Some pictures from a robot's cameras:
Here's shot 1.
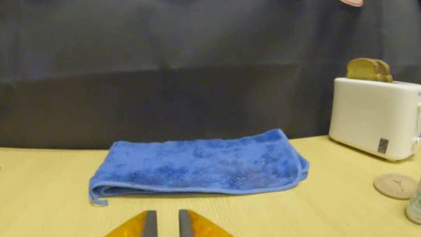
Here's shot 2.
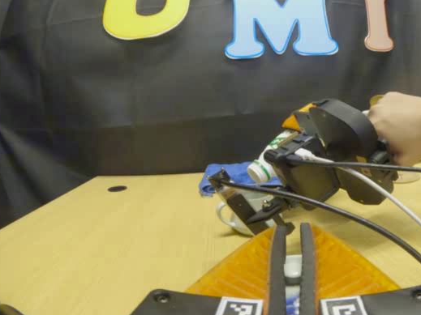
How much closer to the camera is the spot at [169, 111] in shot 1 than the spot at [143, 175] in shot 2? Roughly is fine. 361 mm
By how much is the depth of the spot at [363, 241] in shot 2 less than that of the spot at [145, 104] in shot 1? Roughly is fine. 183 mm
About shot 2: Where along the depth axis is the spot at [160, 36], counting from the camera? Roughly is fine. 757 mm
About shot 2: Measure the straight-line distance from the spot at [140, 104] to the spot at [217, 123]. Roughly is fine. 262 mm
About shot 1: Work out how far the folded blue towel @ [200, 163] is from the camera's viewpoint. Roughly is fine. 402 mm
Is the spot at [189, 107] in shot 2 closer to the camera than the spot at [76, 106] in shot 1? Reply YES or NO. NO
